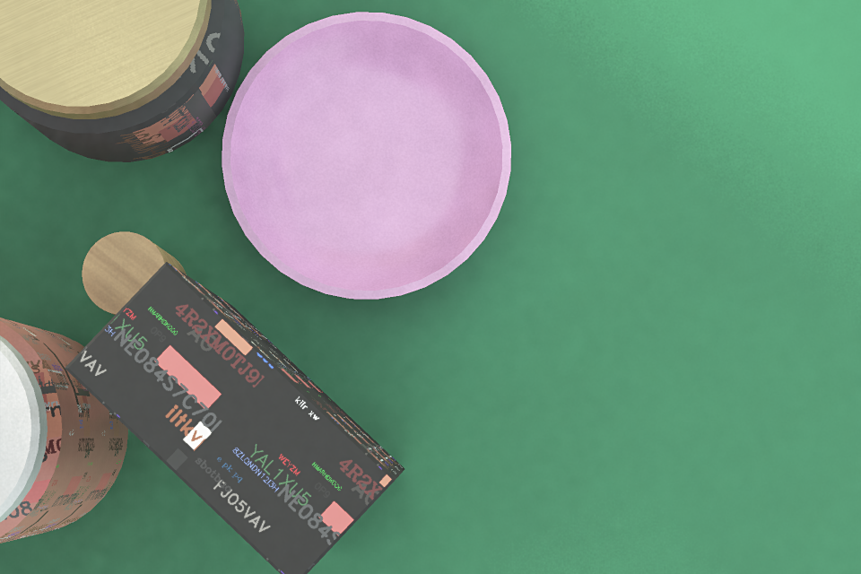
distant one of the box located at (235, 420), the spot at pixel (458, 225):
the spot at pixel (458, 225)
direct distance the spot at pixel (207, 87)–the box located at (235, 420):
17 cm
Euclidean distance the bowl located at (366, 155) to the spot at pixel (817, 434):
19 cm
the bowl located at (366, 155) z distance from camera:
72 cm
sensor-to-spot at pixel (730, 290) distance:
72 cm
depth to the spot at pixel (373, 249):
72 cm
